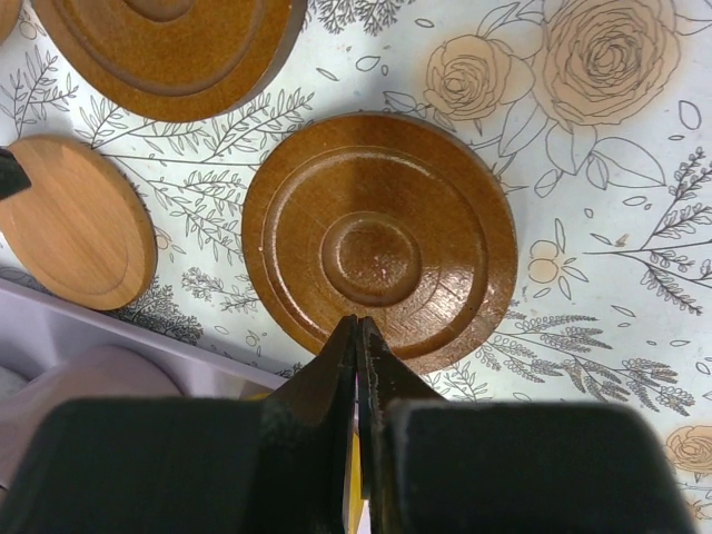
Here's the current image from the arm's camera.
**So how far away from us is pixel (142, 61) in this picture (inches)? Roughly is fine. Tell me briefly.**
Along the camera's viewing axis, pixel (142, 61) is 6 in out.

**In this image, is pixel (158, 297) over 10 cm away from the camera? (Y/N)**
Y

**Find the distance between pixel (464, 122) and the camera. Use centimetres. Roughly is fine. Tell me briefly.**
Measured from the camera, pixel (464, 122) is 15 cm away.

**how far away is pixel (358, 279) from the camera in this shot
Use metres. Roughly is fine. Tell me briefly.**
The camera is separated from pixel (358, 279) by 0.18 m.

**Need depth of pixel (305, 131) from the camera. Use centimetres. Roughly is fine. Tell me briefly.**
Relative to the camera, pixel (305, 131) sits at a depth of 15 cm.

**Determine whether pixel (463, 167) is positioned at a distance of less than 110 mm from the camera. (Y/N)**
N

